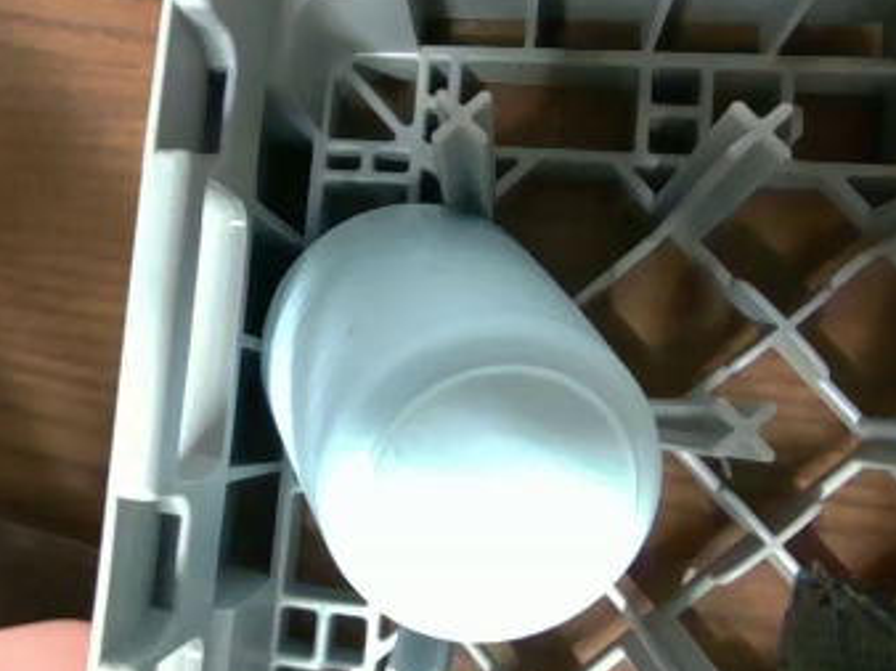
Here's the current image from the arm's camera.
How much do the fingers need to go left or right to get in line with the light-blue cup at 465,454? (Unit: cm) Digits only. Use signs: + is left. -1.9
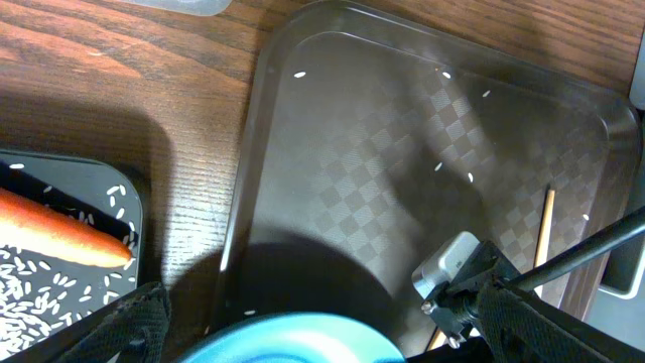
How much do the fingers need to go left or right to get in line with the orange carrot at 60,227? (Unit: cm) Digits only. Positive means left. +14.0
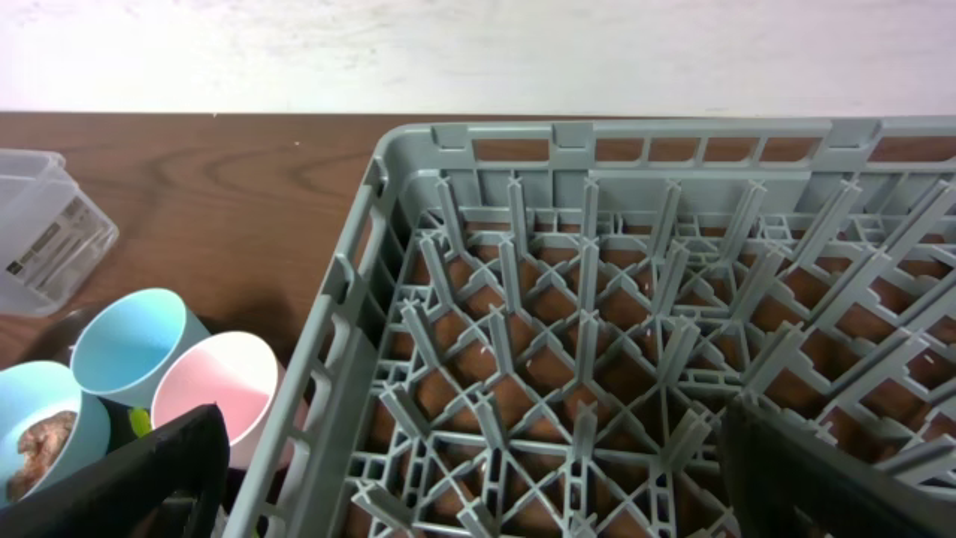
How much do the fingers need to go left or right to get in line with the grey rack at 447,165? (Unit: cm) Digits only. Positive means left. +2.4
